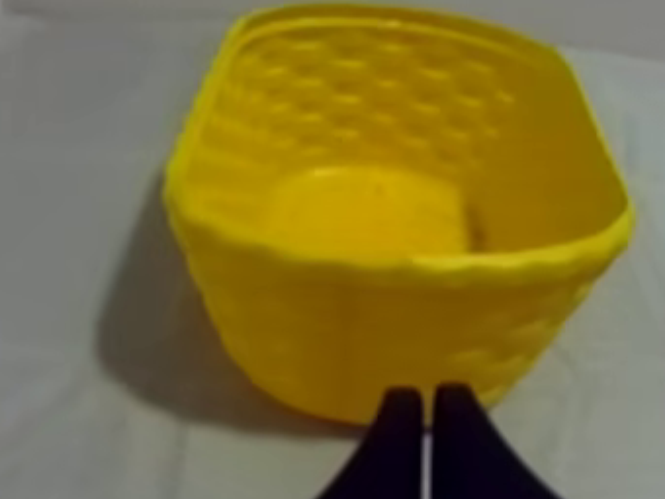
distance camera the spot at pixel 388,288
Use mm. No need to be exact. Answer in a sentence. Relative to the camera, the spot at pixel 388,288 sits at a depth of 265 mm.
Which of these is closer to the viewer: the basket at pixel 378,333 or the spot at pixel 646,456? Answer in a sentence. Comparing how far the basket at pixel 378,333 and the spot at pixel 646,456 are from the camera, the nearer is the basket at pixel 378,333.
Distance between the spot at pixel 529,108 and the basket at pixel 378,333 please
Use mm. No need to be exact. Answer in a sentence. The spot at pixel 529,108 and the basket at pixel 378,333 are 209 mm apart.
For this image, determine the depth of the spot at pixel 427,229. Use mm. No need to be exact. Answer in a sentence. The depth of the spot at pixel 427,229 is 456 mm.
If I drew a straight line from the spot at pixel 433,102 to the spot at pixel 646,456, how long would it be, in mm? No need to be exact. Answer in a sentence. The distance from the spot at pixel 433,102 to the spot at pixel 646,456 is 251 mm.
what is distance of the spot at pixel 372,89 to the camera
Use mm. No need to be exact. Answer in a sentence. From the lens, the spot at pixel 372,89 is about 466 mm away.
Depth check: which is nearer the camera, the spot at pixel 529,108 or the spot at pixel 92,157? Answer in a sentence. When the spot at pixel 529,108 and the spot at pixel 92,157 are compared by distance to the camera, the closer is the spot at pixel 529,108.
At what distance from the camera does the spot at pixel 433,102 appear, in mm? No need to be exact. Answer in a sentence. The spot at pixel 433,102 is at a depth of 467 mm.
